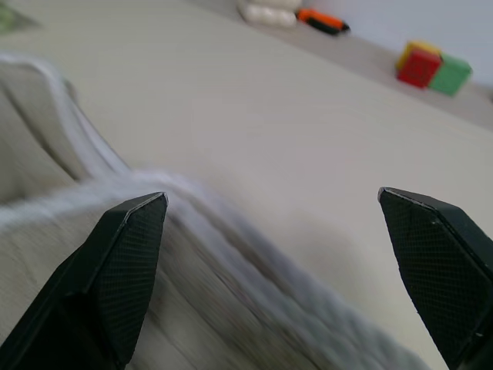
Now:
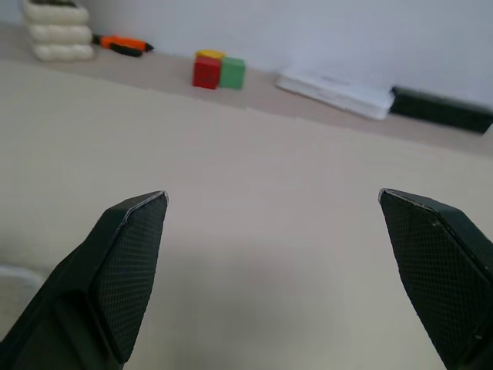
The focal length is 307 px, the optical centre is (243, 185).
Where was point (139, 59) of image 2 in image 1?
[335, 38]
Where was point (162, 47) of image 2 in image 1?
[358, 30]
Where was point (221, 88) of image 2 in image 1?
[429, 88]
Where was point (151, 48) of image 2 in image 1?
[347, 28]
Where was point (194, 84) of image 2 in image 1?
[399, 77]
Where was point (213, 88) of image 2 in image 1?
[421, 86]
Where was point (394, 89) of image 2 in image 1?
out of view
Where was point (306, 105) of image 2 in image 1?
out of view
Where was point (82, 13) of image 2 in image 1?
out of view
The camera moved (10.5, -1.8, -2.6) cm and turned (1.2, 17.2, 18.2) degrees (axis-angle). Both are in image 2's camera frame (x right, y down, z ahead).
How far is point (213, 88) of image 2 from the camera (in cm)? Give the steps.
Same point in image 1: (421, 86)
Lens distortion: small
Without the rotation = (421, 86) rotated by (-1.2, -17.2, -18.2) degrees = (281, 71)
Disparity in x = 281 - 213 = 68 px
Pixels from centre = 281 - 243 = 38 px
Depth = (focal length * move right - pixels from centre * move ahead) / disparity = (307 * 10.5 - 38 * (-2.6)) / 68 = (3223.5 - (-98.8)) / 68 = 3322.3 / 68 = 48.9 cm
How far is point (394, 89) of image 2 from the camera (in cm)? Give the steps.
Same point in image 1: out of view, so can't triangulate
Depth: about 51.8 cm
